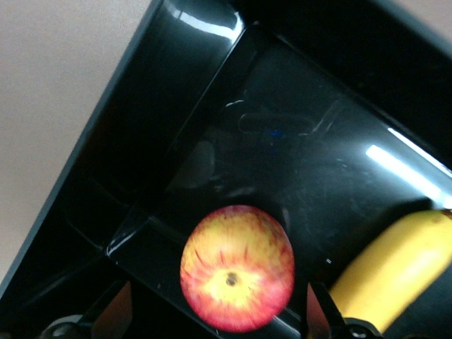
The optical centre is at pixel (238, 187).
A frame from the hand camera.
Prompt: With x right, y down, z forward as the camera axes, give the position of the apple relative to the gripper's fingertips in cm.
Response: (1.0, -2.5, -0.3)

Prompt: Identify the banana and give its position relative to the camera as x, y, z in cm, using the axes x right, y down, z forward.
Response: (10.5, 4.1, 18.1)

